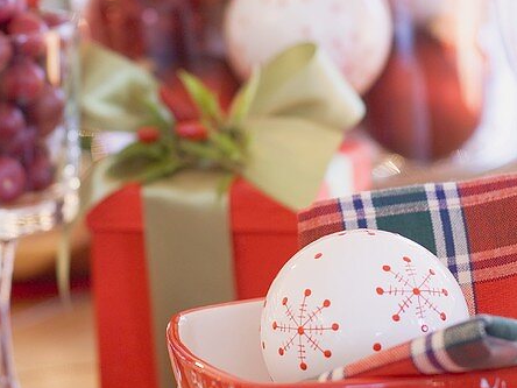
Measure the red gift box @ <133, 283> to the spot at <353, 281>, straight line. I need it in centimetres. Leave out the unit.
24.1
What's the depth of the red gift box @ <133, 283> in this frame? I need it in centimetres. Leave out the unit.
107.7
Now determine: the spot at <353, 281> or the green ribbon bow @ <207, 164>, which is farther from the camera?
green ribbon bow @ <207, 164>
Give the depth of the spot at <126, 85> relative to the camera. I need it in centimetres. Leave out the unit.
110.3
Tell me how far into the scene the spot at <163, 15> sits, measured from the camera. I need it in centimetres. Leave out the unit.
115.4
